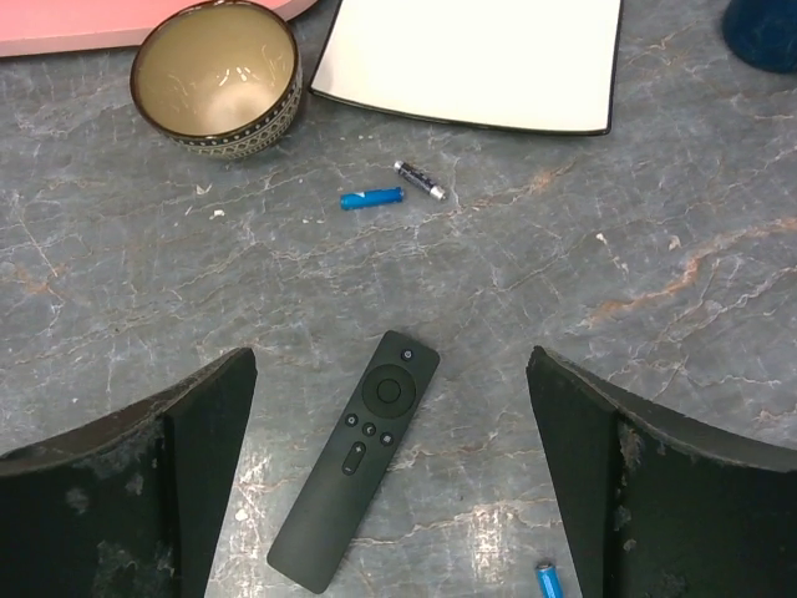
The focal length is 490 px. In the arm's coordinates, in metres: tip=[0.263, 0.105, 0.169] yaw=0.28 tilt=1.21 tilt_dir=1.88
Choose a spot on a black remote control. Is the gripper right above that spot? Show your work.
Black remote control: pixel (319, 528)
Spot straight below the gripper: (412, 409)
Offset right in the picture ≈ -0.053 m
Offset up in the picture ≈ -0.065 m
Picture right, in the arm's axes = (cos(yaw), sin(yaw)) = (cos(0.28), sin(0.28)) = (0.961, 0.276)
Picture up, in the arm's axes = (-sin(yaw), cos(yaw)) = (-0.276, 0.961)
Move = offset right × picture right + offset up × picture up = -0.053 × (0.961, 0.276) + (-0.065) × (-0.276, 0.961) = (-0.033, -0.077) m
New position = tip + move = (0.263, 0.105) + (-0.033, -0.077) = (0.230, 0.028) m
Distance to move = √((-0.033)² + (-0.077)²) = 0.084 m
Lined up (within 0.02 m)? 0.084 ≥ 0.02, so no
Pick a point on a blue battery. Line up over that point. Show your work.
Blue battery: pixel (380, 196)
Spot straight below the gripper: (412, 409)
Offset right in the picture ≈ -0.019 m
Offset up in the picture ≈ 0.144 m
Picture right, in the arm's axes = (cos(yaw), sin(yaw)) = (cos(0.28), sin(0.28)) = (0.961, 0.276)
Picture up, in the arm's axes = (-sin(yaw), cos(yaw)) = (-0.276, 0.961)
Move = offset right × picture right + offset up × picture up = -0.019 × (0.961, 0.276) + 0.144 × (-0.276, 0.961) = (-0.058, 0.133) m
New position = tip + move = (0.263, 0.105) + (-0.058, 0.133) = (0.205, 0.238) m
Distance to move = √((-0.058)² + 0.133²) = 0.145 m
Lined up already (within 0.02 m)? 0.145 ≥ 0.02, so no
